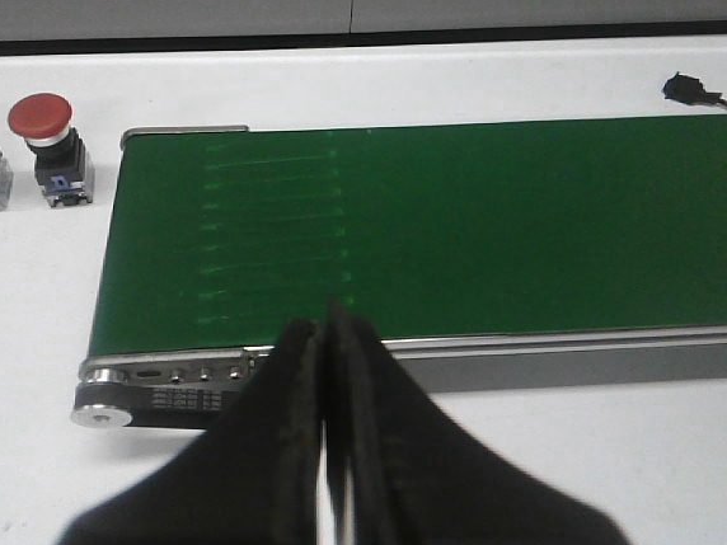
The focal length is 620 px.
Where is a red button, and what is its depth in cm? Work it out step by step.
Location: (38, 116)
Edge pixels: (9, 115), (70, 115)
Apparent size = 70 - 9 = 61 px
Physical size: about 3.7 cm
Depth = focal length * physical size / apparent size = 620 * 3.7 / 61 = 37.6 cm
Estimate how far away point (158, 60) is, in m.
0.548
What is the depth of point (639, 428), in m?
0.356
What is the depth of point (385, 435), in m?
0.074
